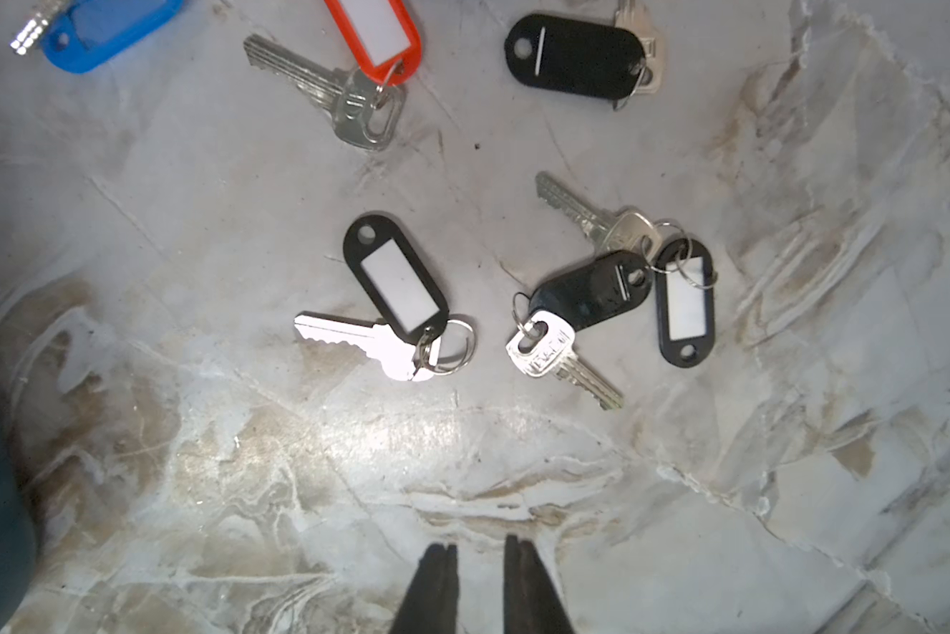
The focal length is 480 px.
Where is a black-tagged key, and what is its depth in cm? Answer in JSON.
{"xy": [566, 54], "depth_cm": 16.4}
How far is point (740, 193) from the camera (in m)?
0.184
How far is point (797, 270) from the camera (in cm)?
19.3
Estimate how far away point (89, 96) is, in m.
0.155
